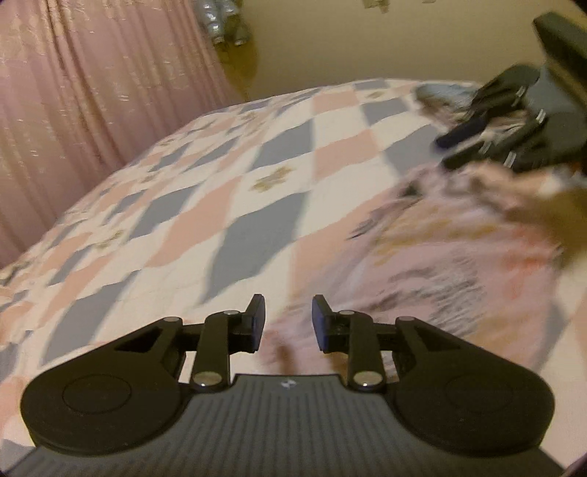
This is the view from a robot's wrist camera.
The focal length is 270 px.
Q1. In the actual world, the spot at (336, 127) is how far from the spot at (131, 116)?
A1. Around 1.502 m, point to point.

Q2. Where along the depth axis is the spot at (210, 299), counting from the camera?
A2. About 0.274 m from the camera.

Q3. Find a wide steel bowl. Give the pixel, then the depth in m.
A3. There isn't a wide steel bowl in this view.

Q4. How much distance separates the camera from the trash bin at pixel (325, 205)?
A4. The camera can't see the trash bin from here.

